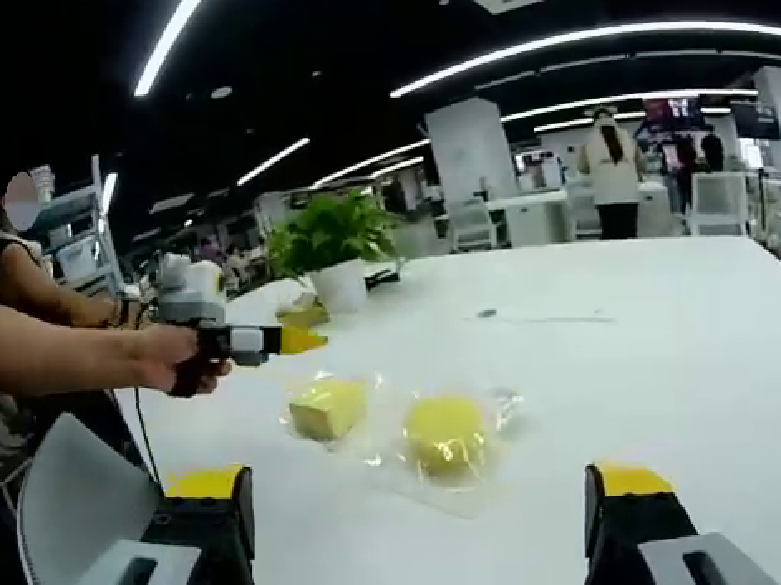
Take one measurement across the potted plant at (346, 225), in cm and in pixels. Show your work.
True size ≈ 26.7 cm
Edges: (310, 278), (366, 196)
Apparent size = √((366 − 310)² + (278 − 196)²) = 99 px
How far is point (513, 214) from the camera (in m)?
3.10
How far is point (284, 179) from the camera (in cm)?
509.0
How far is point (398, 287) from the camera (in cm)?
104.0
